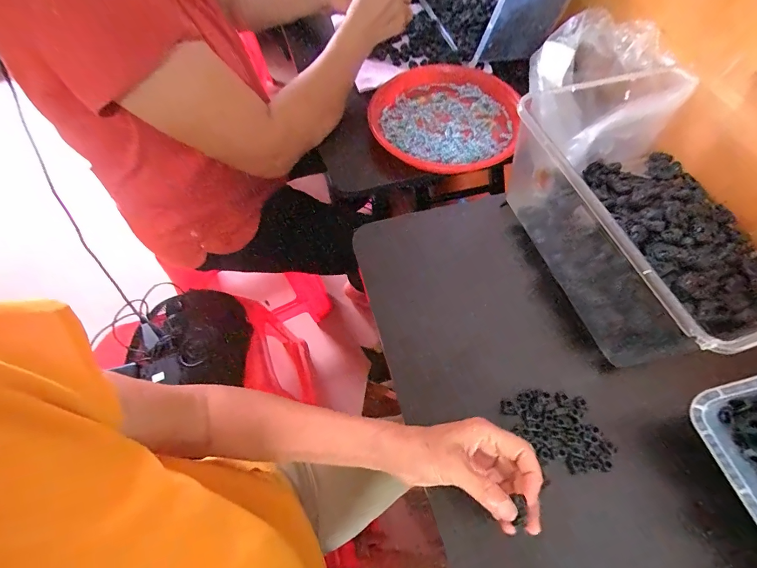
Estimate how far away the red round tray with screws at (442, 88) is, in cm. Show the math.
Edges: (368, 119), (519, 119)
True span ≈ 24.1 cm
Apparent span = 519 − 368 = 151 px
Focal length ≈ 360 px
Distance from the camera = focal length × true span ÷ apparent span = 360 × 24.1 ÷ 151 = 57.5 cm
